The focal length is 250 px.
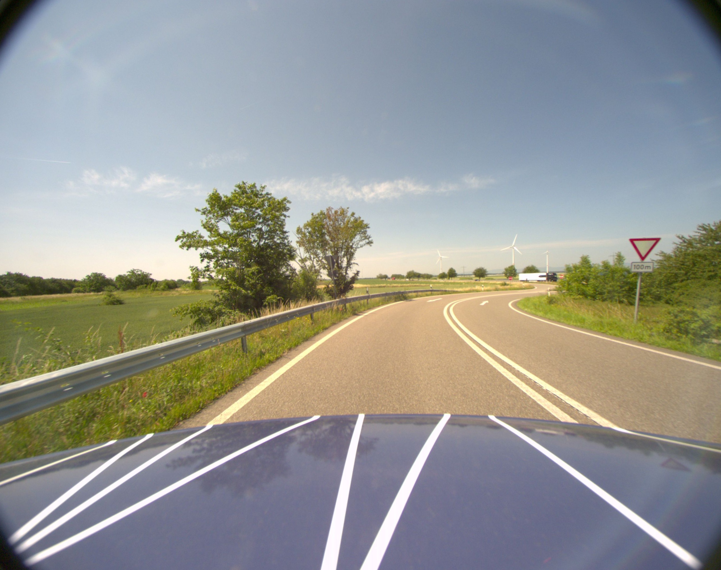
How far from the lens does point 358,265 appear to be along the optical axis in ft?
77.5

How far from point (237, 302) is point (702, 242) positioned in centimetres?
4262

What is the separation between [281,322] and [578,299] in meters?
32.3

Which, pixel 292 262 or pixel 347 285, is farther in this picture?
pixel 347 285

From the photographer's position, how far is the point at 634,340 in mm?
7178

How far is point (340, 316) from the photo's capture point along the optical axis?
10623mm

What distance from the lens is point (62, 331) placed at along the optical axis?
25.9 m

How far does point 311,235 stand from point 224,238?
1070 centimetres

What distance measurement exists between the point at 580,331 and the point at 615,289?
2076 cm

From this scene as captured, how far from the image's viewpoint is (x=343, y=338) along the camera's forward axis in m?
7.78

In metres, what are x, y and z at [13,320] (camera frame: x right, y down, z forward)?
(-46.02, 4.26, 33.41)

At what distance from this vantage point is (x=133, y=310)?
136 feet

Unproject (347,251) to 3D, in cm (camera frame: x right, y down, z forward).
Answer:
(-124, -311, 2188)

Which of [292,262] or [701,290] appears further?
[701,290]

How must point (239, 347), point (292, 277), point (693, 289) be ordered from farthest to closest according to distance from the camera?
point (693, 289)
point (292, 277)
point (239, 347)

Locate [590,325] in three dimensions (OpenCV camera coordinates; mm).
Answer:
(8409, 1391, 9295)

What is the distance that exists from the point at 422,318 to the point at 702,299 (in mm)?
27485

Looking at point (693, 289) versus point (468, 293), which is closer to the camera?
point (693, 289)

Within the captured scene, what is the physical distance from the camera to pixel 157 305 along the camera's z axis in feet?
162

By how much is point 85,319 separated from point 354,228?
38246 mm

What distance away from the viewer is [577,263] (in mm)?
26128

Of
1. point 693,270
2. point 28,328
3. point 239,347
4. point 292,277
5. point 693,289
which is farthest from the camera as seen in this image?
point 28,328

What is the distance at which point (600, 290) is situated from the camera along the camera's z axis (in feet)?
80.0
